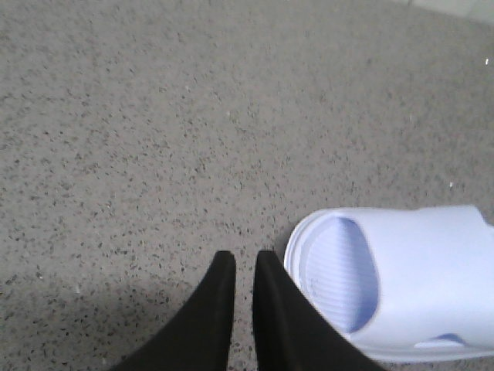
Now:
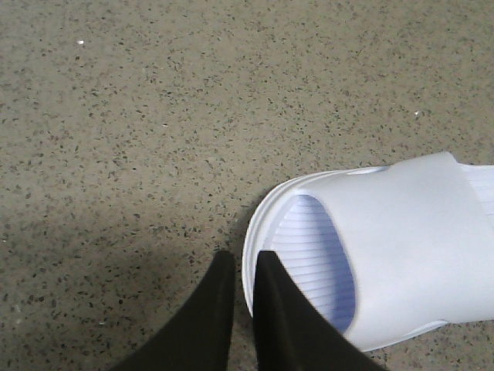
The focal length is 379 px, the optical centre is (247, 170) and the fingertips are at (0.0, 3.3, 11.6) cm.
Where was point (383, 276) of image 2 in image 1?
[402, 288]
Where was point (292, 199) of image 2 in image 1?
[332, 219]
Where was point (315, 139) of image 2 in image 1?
[357, 186]
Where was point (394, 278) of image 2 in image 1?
[411, 291]
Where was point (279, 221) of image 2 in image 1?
[319, 232]
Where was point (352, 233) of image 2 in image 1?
[381, 249]
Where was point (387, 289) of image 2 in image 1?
[403, 299]
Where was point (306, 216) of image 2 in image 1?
[342, 234]
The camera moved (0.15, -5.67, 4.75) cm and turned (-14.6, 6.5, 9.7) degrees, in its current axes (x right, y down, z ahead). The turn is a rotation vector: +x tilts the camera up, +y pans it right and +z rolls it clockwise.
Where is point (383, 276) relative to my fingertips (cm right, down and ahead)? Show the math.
In image 1: (402, 288)
Lens distortion: small
Corrected for the turn = (402, 288) rotated by (14.6, -6.5, -9.7) degrees = (358, 164)
Disparity in y = 164 - 276 = -112 px
Pixels from centre = 164 - 170 = -6 px
Depth = (focal length * move down - pixels from centre * move ahead) / disparity = (379 * (-5.67) - (-6) * 4.75) / (-112) = (-2148.93 - (-28.5)) / (-112) = -2120.43 / (-112) = 18.9 cm
Right of the camera = (x - centre x) * depth / focal length = (383 - 247) * 18.9 / 379 = 6.8 cm
Down from the camera = (y - centre y) * depth / focal length = (276 - 170) * 18.9 / 379 = 5.3 cm
From the fingertips = (right, down, depth) - fingertips = (6.8, 5.3, 18.9) - (0.0, 3.3, 11.6) = (6.8, 2.0, 7.3) cm
Between the fingers? no
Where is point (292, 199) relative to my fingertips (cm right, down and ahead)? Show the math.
In image 1: (332, 219)
Lens distortion: small
Corrected for the turn = (332, 219) rotated by (14.6, -6.5, -9.7) degrees = (287, 111)
Disparity in y = 111 - 199 = -88 px
Pixels from centre = 111 - 170 = -59 px
Depth = (focal length * move down - pixels from centre * move ahead) / disparity = (379 * (-5.67) - (-59) * 4.75) / (-88) = (-2148.93 - (-280.25)) / (-88) = -1868.68 / (-88) = 21.2 cm
Right of the camera = (x - centre x) * depth / focal length = (292 - 247) * 21.2 / 379 = 2.5 cm
Down from the camera = (y - centre y) * depth / focal length = (199 - 170) * 21.2 / 379 = 1.6 cm
From the fingertips = (right, down, depth) - fingertips = (2.5, 1.6, 21.2) - (0.0, 3.3, 11.6) = (2.5, -1.7, 9.6) cm
Between the fingers? no
